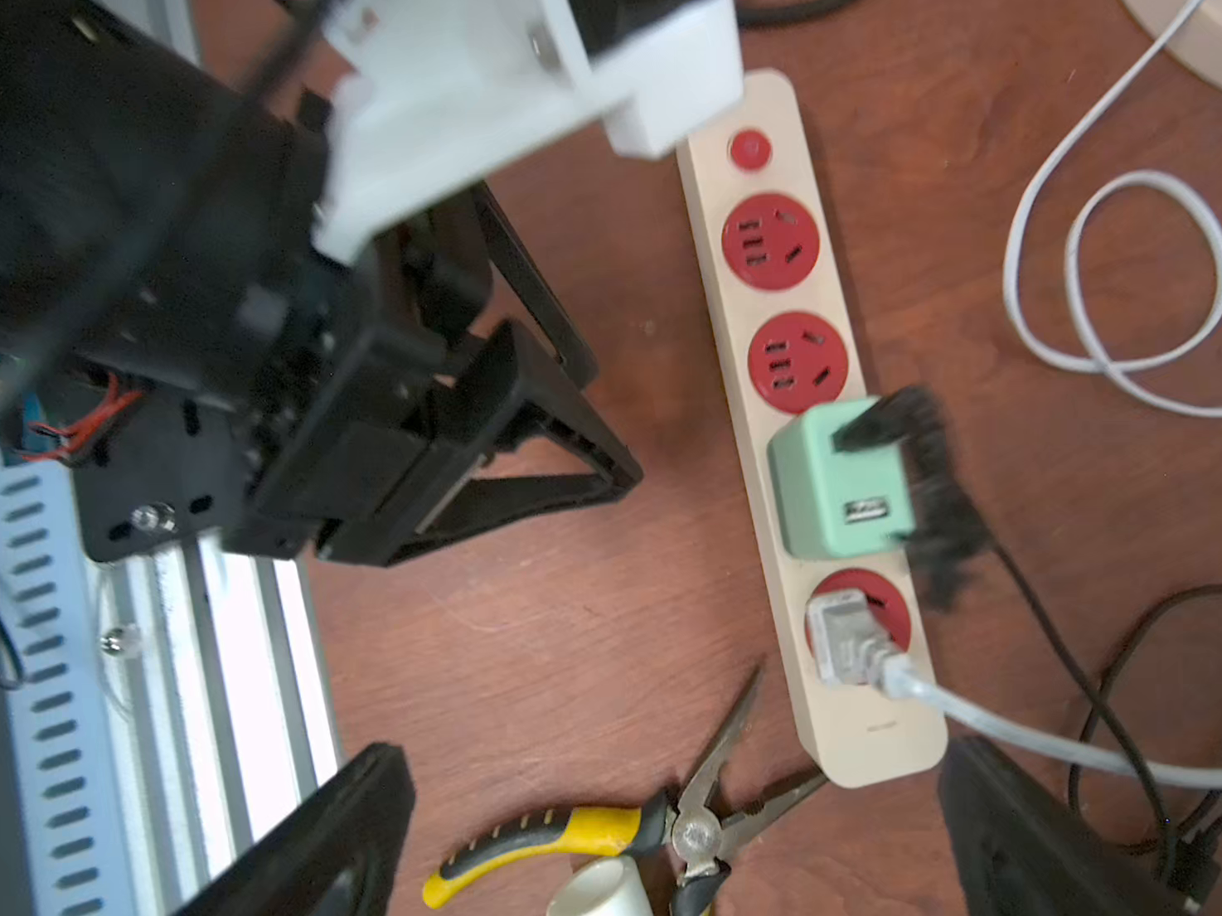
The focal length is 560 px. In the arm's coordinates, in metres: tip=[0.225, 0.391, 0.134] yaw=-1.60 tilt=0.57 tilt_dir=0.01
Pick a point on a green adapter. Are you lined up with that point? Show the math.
Green adapter: pixel (846, 515)
Where the gripper would land: (690, 632)
Error right in the picture: about 0.046 m
Error up in the picture: about 0.041 m
Picture right, in the arm's axes = (cos(yaw), sin(yaw)) = (cos(-1.60), sin(-1.60)) = (-0.029, -1.000)
Picture up, in the arm's axes = (-sin(yaw), cos(yaw)) = (1.000, -0.029)
Move = error right * picture right + error up * picture up = 0.046 * (-0.029, -1.000) + 0.041 * (1.000, -0.029) = (0.040, -0.047) m
Goal = tip + move = (0.225, 0.391) + (0.040, -0.047) = (0.265, 0.344) m
Distance to move = sqrt(0.040^2 + (-0.047)^2) = 0.062 m
Lined up (within 0.02 m)? 0.062 >= 0.02, so no
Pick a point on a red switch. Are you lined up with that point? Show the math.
Red switch: pixel (746, 148)
Where the gripper would land: (690, 632)
Error right in the picture: about 0.021 m
Error up in the picture: about 0.170 m
Picture right, in the arm's axes = (cos(yaw), sin(yaw)) = (cos(-1.60), sin(-1.60)) = (-0.029, -1.000)
Picture up, in the arm's axes = (-sin(yaw), cos(yaw)) = (1.000, -0.029)
Move = error right * picture right + error up * picture up = 0.021 * (-0.029, -1.000) + 0.170 * (1.000, -0.029) = (0.169, -0.026) m
Goal = tip + move = (0.225, 0.391) + (0.169, -0.026) = (0.394, 0.365) m
Distance to move = sqrt(0.169^2 + (-0.026)^2) = 0.171 m
Lined up (within 0.02 m)? 0.171 >= 0.02, so no
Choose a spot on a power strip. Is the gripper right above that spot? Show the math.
Power strip: pixel (768, 269)
Where the gripper would land: (690, 632)
Error right in the picture: about 0.028 m
Error up in the picture: about 0.125 m
Picture right, in the arm's axes = (cos(yaw), sin(yaw)) = (cos(-1.60), sin(-1.60)) = (-0.029, -1.000)
Picture up, in the arm's axes = (-sin(yaw), cos(yaw)) = (1.000, -0.029)
Move = error right * picture right + error up * picture up = 0.028 * (-0.029, -1.000) + 0.125 * (1.000, -0.029) = (0.124, -0.032) m
Goal = tip + move = (0.225, 0.391) + (0.124, -0.032) = (0.349, 0.359) m
Distance to move = sqrt(0.124^2 + (-0.032)^2) = 0.128 m
Lined up (within 0.02 m)? 0.128 >= 0.02, so no
